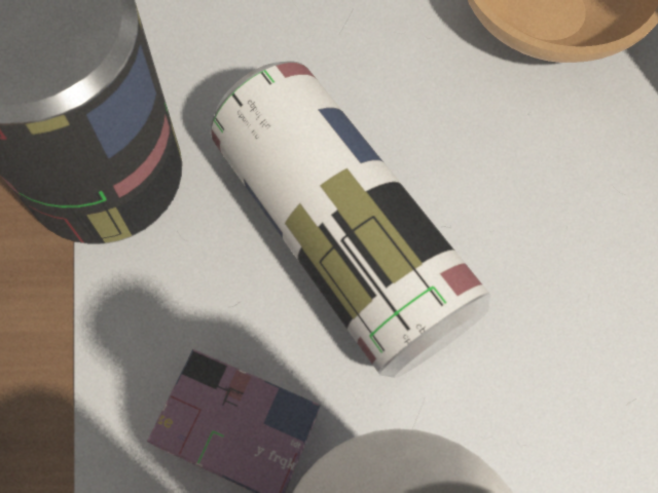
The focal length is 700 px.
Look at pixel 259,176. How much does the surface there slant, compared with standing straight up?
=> 30 degrees
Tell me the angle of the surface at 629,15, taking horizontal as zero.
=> 45 degrees
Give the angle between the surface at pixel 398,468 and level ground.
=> 64 degrees
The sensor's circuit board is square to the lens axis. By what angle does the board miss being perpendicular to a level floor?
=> 68 degrees
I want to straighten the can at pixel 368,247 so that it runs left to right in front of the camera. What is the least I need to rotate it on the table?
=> 55 degrees
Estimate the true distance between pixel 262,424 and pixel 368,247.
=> 0.08 m
